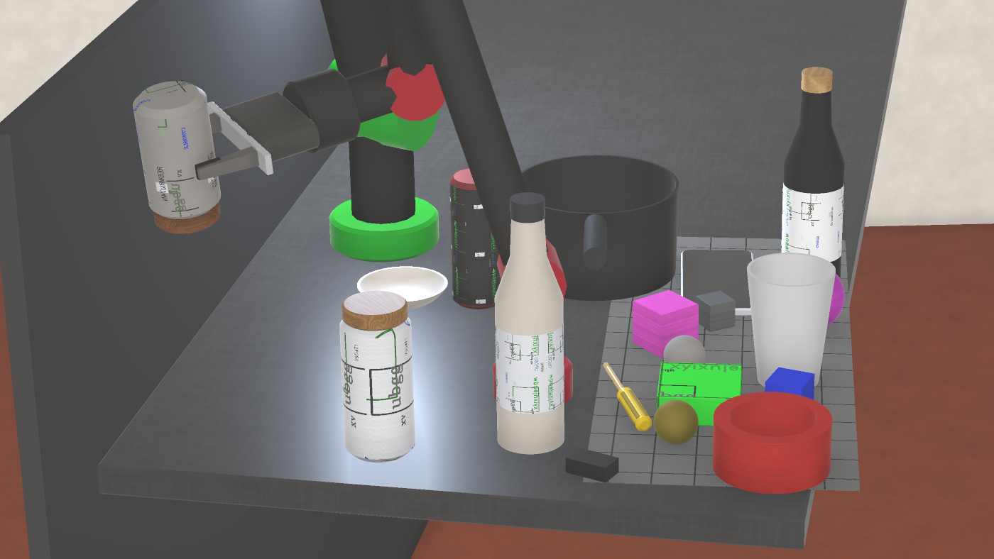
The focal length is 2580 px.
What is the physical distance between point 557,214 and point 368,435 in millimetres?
407

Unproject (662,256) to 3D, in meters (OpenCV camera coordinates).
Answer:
(0.167, -0.023, 2.603)

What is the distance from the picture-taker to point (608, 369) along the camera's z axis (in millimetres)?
2412

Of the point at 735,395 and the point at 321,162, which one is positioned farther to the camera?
the point at 321,162

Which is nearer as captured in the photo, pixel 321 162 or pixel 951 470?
pixel 321 162

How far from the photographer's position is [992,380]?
14.139 ft

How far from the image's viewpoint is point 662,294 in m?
2.488

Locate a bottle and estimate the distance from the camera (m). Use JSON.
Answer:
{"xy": [529, 338], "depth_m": 2.233}

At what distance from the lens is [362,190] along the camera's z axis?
8.831 feet

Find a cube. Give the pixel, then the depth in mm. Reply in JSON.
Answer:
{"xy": [663, 320], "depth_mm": 2444}

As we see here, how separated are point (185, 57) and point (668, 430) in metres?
0.674

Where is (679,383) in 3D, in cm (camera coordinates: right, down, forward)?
(16.6, 9.5, 234.1)

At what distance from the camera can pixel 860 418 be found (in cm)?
418.7

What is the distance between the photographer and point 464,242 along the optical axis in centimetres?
254.7

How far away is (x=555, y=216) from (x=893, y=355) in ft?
6.427

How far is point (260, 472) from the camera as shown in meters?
2.255

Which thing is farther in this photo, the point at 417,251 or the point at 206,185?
the point at 417,251

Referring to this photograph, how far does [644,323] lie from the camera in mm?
2468

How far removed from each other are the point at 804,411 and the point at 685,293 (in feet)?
1.163
